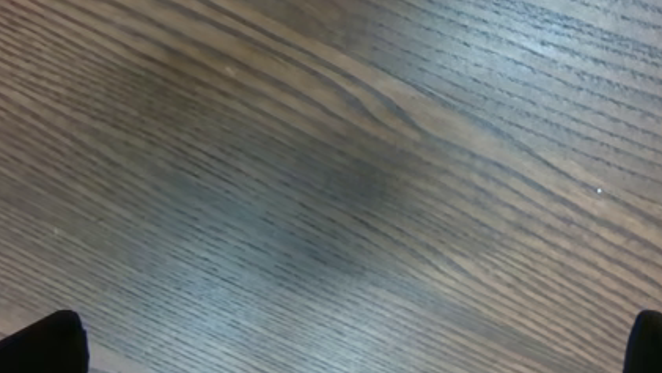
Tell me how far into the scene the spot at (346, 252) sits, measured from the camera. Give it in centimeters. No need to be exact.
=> Around 21 cm
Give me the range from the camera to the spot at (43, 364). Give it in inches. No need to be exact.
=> Around 3 in
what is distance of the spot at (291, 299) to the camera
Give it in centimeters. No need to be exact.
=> Around 22 cm
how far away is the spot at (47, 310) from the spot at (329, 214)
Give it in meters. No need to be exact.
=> Around 0.13 m
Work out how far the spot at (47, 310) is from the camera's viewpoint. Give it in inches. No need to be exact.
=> Around 9 in
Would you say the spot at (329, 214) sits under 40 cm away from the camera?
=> Yes
